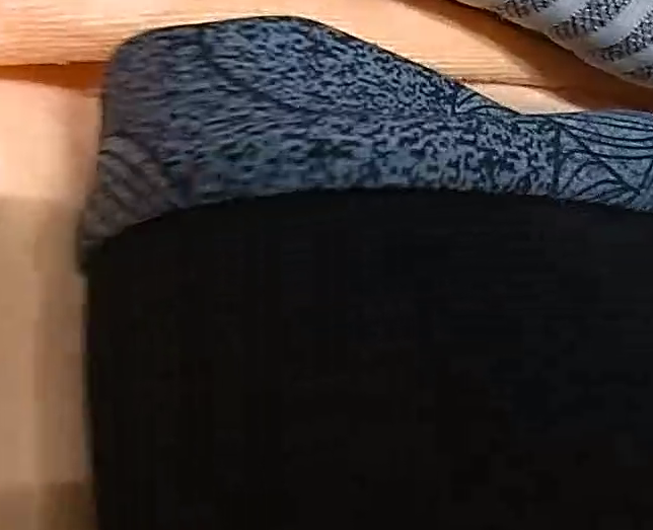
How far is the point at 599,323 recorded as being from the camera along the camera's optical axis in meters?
0.127

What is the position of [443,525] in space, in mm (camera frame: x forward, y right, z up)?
(105, 21, -47)

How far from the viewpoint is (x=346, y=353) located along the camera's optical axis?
0.352 ft

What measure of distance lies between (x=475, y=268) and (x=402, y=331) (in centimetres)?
2.1

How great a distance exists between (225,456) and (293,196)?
0.046m

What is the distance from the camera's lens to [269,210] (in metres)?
0.109

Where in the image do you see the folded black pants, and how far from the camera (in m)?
[466,459], 0.109 m

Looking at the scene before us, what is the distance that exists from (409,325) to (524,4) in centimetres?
9.9

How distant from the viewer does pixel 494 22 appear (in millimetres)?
174

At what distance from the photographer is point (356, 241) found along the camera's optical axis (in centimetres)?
11.2

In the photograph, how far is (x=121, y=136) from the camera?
11.2cm

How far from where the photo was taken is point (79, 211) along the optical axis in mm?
128

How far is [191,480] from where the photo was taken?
0.316ft

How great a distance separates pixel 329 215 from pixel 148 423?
4.8cm

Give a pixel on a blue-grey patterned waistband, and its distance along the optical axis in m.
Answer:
[426, 145], 0.119 m

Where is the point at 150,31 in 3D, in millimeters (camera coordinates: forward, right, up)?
(115, -34, 47)
